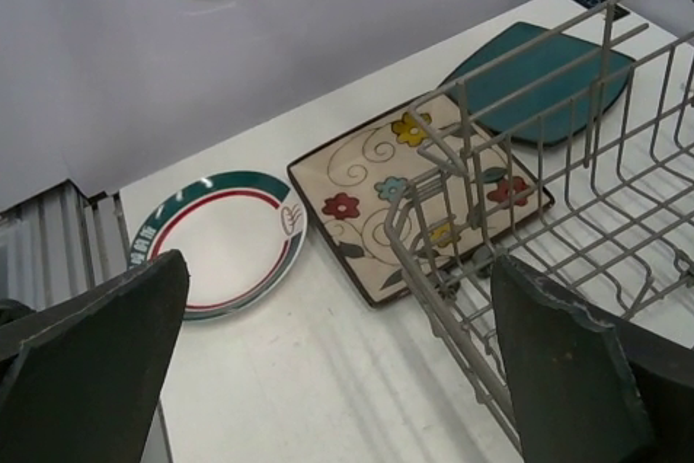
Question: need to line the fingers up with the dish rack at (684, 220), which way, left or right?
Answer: right

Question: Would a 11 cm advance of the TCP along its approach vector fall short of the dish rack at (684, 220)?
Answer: yep

